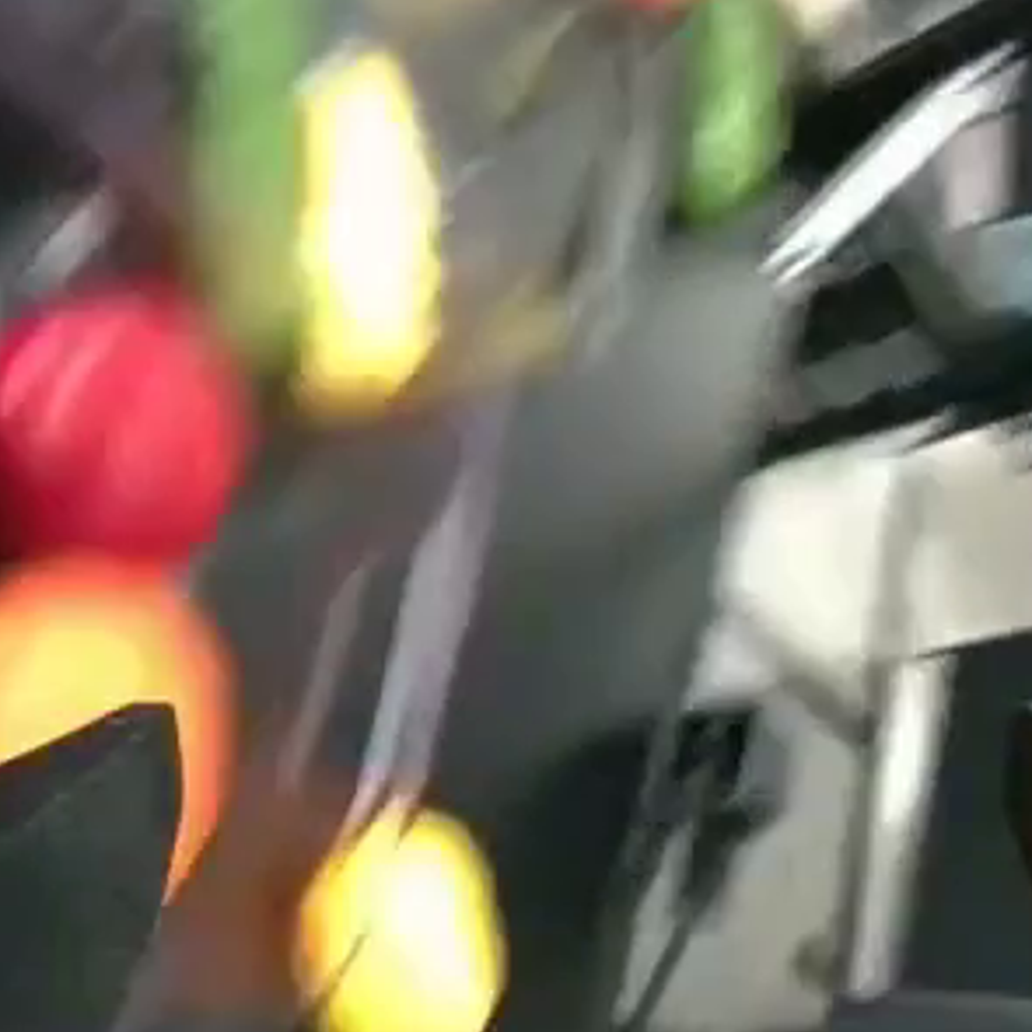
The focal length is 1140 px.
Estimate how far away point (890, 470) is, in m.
2.720
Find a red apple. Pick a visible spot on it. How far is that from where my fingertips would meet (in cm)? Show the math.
Where the fingertips would meet: at (609, 764), depth ≈ 11.0 cm
Red apple: at (103, 400), depth ≈ 25.1 cm
Forward = object depth − fingertip depth = 25.1 − 11.0 = 14.1 cm
Right of the fingertips ≈ -9.9 cm
Down from the fingertips ≈ -5.6 cm
Distance = √(forward² + right² + down²) = √(14.1² + (-9.9)² + (-5.6)²) = 18.1 cm
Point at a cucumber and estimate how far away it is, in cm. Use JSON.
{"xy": [743, 36], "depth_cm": 57.0}
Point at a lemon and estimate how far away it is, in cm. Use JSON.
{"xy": [400, 935], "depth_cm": 29.8}
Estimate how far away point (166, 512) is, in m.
0.256
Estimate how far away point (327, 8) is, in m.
0.414
